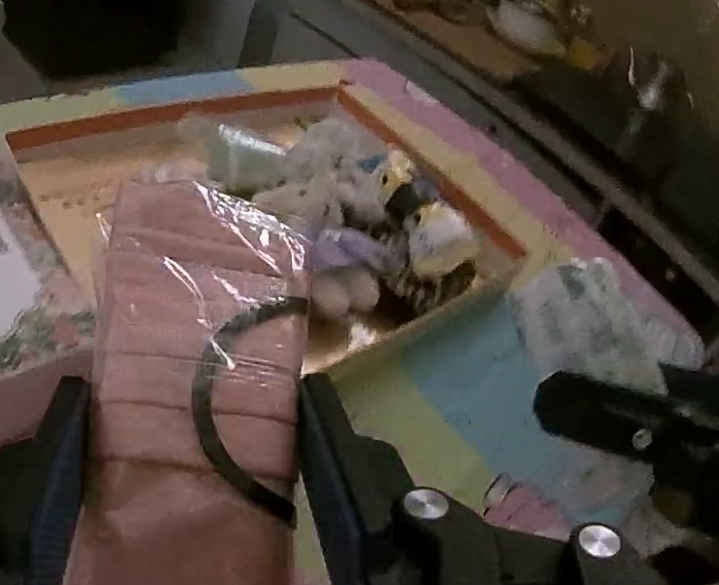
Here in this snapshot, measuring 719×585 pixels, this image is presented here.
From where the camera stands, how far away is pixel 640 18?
1.218m

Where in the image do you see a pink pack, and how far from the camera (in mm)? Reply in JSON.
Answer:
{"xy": [199, 414], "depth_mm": 105}

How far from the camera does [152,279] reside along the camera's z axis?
0.378 feet

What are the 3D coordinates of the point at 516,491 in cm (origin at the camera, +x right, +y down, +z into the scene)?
(9.4, 11.2, 32.1)

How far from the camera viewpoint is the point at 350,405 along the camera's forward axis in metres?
0.318

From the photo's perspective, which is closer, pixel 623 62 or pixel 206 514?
pixel 206 514

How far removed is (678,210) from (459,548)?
0.956m

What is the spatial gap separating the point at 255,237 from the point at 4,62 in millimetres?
1041

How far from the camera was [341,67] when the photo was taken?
62.3cm

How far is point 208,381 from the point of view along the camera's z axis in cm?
10.9

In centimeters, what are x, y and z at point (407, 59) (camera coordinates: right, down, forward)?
(10.8, -44.0, 109.5)

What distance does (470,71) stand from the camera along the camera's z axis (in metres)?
1.004

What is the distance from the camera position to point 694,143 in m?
1.128

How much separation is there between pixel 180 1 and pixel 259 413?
220.8 cm

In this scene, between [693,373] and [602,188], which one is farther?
[602,188]

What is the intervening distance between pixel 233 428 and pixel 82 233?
0.855 feet

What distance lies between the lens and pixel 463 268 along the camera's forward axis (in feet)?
1.314

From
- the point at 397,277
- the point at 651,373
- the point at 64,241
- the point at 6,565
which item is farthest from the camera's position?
the point at 397,277
